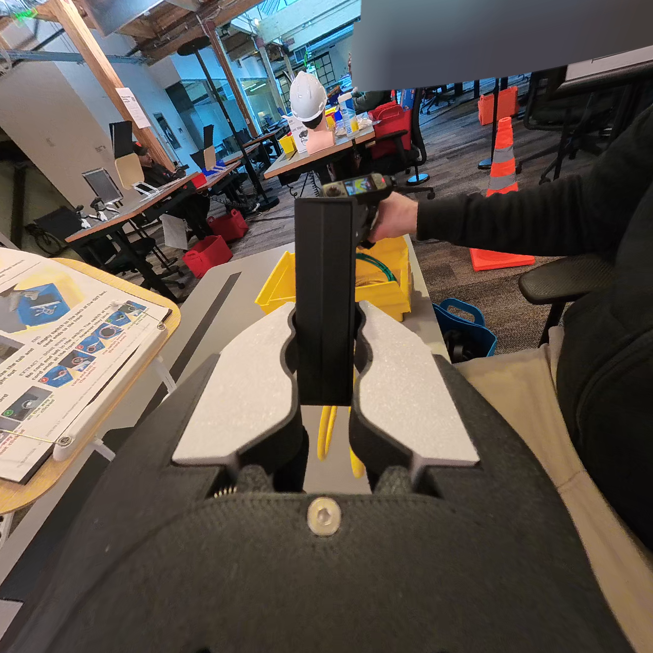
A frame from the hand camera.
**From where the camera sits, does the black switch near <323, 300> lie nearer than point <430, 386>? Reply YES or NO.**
NO

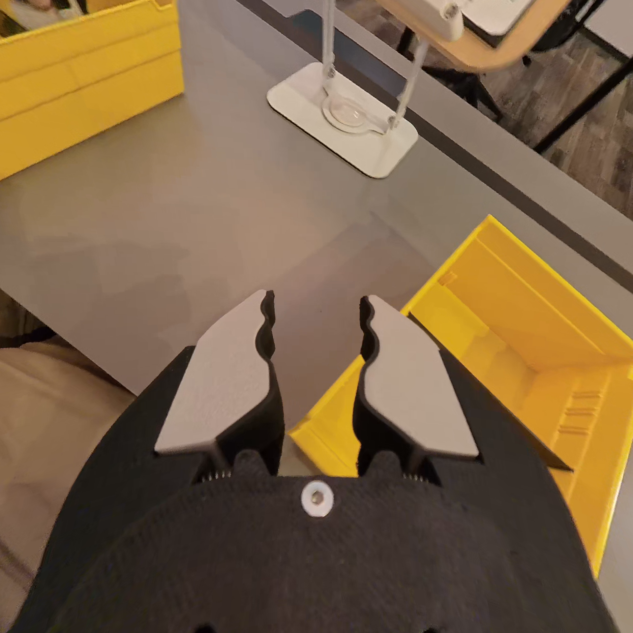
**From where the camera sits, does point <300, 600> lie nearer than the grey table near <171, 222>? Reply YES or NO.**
YES

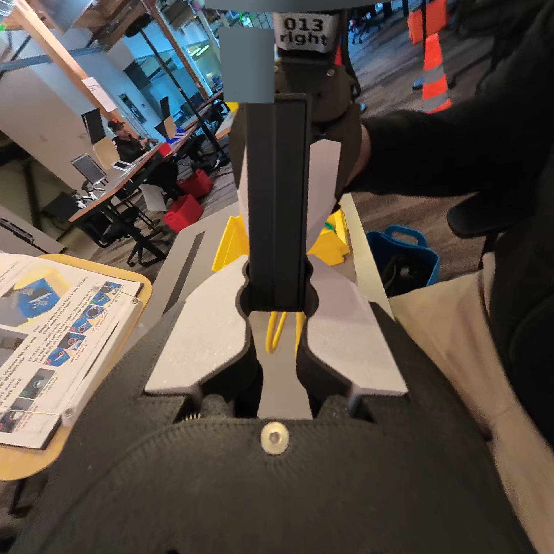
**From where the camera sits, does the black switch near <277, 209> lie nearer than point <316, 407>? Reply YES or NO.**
YES

